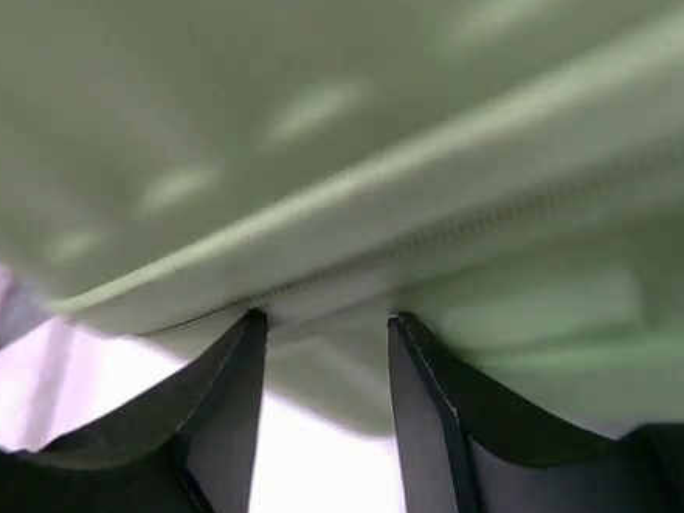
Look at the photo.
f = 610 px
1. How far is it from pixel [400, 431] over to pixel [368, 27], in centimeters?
7.9 cm.
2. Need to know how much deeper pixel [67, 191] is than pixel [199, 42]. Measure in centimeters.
2.9 cm.
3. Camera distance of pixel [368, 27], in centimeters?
9.0 cm.
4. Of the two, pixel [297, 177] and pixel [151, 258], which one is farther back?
Pixel [151, 258].
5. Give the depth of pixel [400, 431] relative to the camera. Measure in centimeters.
12.6 cm.
